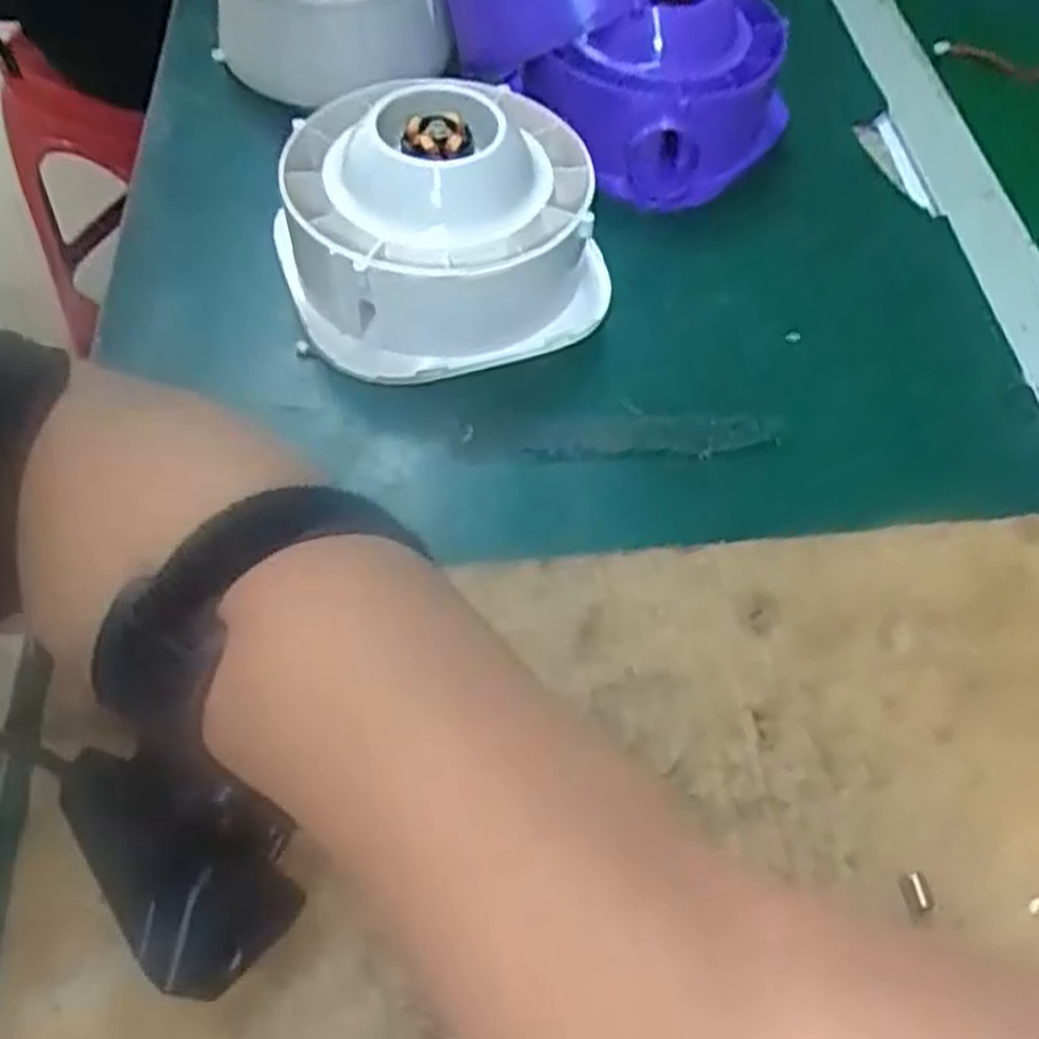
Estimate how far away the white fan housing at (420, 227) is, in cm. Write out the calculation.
Edge pixels: (272, 227), (594, 227)
True size: about 13.6 cm
Size in pixels = 594 - 272 = 322 px
Focal length: about 920 px
Distance = focal length * true size / size in pixels = 920 * 13.6 / 322 = 38.9 cm
